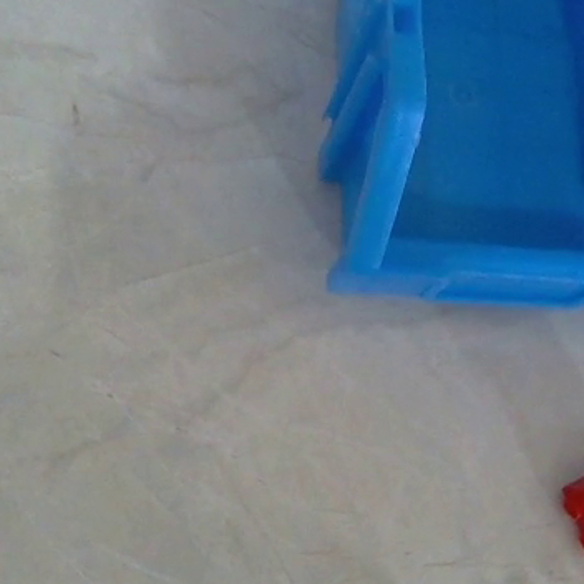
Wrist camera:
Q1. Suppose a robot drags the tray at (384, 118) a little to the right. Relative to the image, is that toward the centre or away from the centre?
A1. away from the centre

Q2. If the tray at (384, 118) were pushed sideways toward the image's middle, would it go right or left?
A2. left

